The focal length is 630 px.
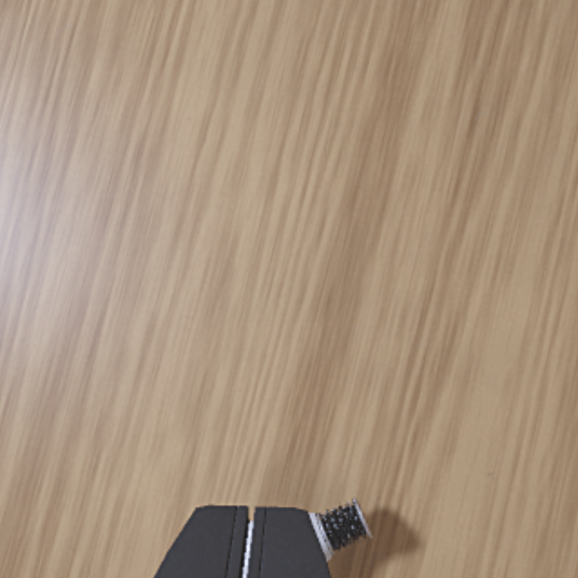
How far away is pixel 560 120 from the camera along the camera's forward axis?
276 millimetres

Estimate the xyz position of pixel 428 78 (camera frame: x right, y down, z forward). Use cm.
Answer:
(6.1, -9.2, 28.3)

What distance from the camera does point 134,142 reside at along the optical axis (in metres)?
0.288

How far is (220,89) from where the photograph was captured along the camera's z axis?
0.289 metres

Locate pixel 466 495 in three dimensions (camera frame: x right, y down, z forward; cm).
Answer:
(7.3, 8.5, 25.4)

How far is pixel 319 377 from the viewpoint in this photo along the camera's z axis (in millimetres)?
265

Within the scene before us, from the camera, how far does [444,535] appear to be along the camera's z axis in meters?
0.252

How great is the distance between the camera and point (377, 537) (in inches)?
9.97

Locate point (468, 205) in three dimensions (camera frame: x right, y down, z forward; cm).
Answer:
(7.7, -3.5, 27.3)

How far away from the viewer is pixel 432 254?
0.271 m

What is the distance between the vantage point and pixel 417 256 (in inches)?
10.66

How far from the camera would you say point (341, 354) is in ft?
0.874
